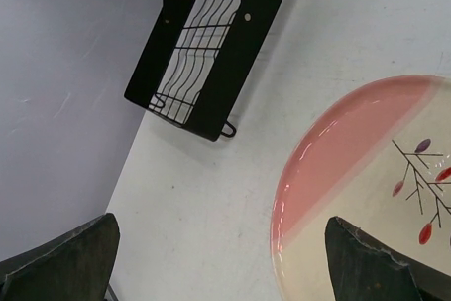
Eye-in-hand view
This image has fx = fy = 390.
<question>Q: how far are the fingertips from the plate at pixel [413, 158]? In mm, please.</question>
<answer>about 182 mm</answer>
